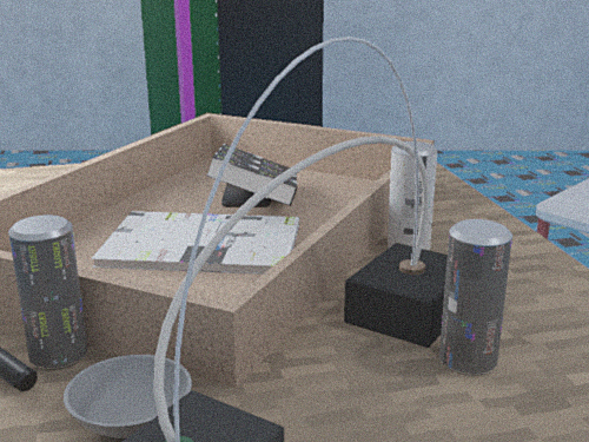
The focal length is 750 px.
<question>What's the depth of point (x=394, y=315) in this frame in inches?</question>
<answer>28.7 inches.</answer>
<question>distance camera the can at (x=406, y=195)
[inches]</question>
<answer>34.9 inches.</answer>
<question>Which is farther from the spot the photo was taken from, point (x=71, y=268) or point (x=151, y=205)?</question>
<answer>Point (x=151, y=205).</answer>
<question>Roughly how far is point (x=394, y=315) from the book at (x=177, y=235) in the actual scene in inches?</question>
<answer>13.2 inches.</answer>
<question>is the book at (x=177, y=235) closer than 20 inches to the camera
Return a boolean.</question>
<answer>False</answer>
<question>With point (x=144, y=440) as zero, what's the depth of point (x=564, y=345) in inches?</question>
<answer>8.8 inches.</answer>
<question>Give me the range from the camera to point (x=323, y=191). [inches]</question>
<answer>44.8 inches.</answer>
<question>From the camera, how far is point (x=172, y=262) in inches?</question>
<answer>34.4 inches.</answer>
